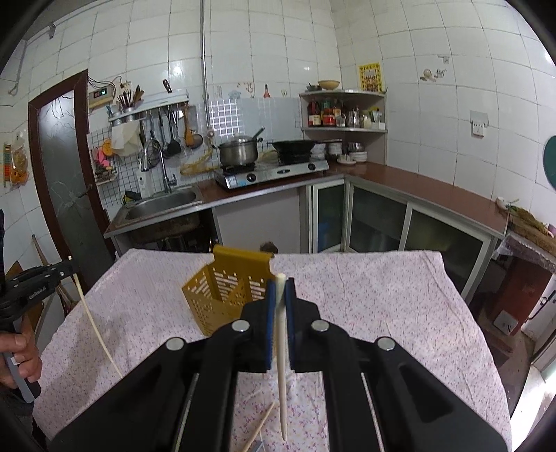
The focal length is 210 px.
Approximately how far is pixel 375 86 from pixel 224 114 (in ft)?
4.310

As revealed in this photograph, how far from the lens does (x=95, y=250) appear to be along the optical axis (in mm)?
1286

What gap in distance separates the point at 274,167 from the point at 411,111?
1.186 meters

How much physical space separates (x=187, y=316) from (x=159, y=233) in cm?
80.5

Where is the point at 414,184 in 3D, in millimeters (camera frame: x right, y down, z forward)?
(862, -280, 1140)

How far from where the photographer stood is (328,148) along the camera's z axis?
6.025ft

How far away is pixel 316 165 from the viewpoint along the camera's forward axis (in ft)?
4.452

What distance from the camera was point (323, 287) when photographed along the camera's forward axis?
1.564 feet

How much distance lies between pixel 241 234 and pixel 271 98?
1142mm

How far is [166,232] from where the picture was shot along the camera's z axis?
1.068m

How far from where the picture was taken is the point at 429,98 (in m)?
1.052

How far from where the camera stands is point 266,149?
1.661 metres

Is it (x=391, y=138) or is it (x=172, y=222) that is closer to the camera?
(x=172, y=222)

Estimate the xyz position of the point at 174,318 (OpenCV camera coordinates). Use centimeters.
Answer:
(-22.9, 19.7, 40.2)

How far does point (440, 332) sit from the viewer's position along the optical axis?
29.8cm

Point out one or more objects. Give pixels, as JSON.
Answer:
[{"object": "white chopstick", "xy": [282, 364]}]

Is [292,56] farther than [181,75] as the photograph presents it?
Yes
